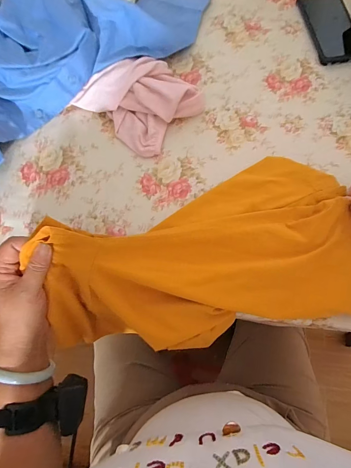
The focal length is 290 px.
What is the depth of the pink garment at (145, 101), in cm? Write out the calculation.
Endpoints: (83, 87), (160, 153)
Real size ~ 15.9 cm
Size in pixels = sqrt((160 - 83)**2 + (153 - 87)**2) = 101 px
Depth = focal length * real size / size in pixels = 290 * 15.9 / 101 = 45.7 cm
